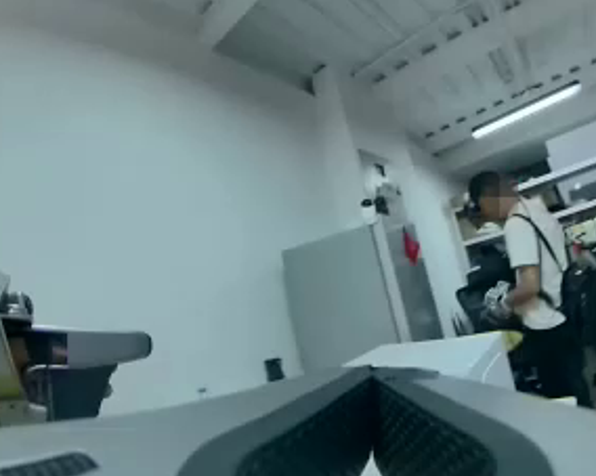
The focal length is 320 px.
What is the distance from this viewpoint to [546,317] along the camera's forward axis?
1230 mm

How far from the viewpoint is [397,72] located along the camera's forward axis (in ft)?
7.898

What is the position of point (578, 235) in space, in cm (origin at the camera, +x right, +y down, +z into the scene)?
(161.7, 1.4, 140.0)

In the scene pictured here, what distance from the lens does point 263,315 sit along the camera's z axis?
1548 millimetres

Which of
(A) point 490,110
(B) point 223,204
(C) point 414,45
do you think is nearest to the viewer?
(B) point 223,204

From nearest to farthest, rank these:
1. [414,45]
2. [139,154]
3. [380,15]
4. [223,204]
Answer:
[139,154] → [223,204] → [380,15] → [414,45]

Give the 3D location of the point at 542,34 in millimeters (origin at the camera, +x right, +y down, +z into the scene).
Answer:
(2009, -1760, 1863)

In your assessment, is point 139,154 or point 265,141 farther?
point 265,141

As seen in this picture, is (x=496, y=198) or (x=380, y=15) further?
(x=380, y=15)

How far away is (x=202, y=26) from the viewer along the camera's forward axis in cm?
169.4

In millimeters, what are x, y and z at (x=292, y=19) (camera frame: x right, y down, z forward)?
(-90, -1399, 1809)

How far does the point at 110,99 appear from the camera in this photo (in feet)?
4.258

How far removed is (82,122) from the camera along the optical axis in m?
1.203

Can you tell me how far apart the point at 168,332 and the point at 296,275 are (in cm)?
61.1

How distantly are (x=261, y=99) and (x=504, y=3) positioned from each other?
187.6 centimetres

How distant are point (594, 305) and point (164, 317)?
234.5 cm

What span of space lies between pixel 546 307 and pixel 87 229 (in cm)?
202.9

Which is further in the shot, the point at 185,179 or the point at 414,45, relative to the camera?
the point at 414,45

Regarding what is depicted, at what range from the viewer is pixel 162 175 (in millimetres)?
1404

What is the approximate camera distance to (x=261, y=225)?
1.694 meters

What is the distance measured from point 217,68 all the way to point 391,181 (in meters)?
1.442

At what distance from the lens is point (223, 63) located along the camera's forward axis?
1801mm

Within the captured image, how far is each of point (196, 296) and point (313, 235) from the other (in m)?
0.819
